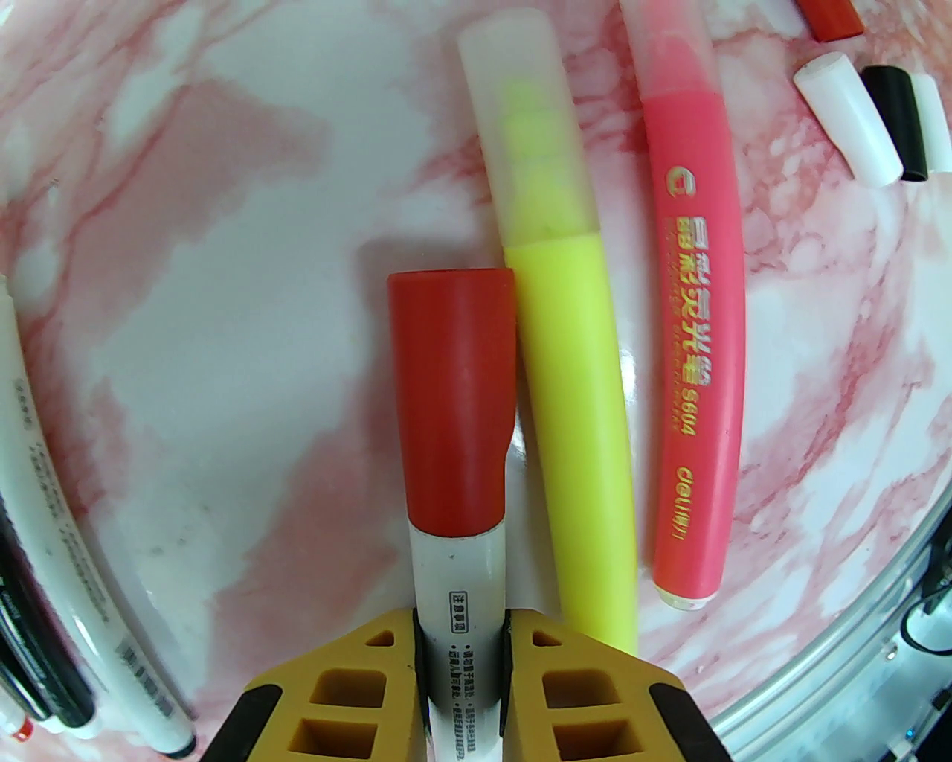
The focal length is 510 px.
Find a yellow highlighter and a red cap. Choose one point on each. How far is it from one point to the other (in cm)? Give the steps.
Yellow highlighter: at (530, 136), depth ≈ 6.4 cm
Red cap: at (451, 318), depth ≈ 6.4 cm
Gap in the image plane ≈ 2.9 cm
Depth gap = 6.4 − 6.4 = 0.0 cm
Distance = √(gap in the image plane² + depth gap²) = √(2.9² + 0.0²) = 2.9 cm
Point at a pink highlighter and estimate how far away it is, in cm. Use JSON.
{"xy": [675, 67], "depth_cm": 6.5}
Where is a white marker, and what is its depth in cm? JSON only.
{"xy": [107, 631], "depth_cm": 7.5}
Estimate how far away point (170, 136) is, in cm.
6.5
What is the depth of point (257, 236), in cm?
7.2
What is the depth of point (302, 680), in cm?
6.4
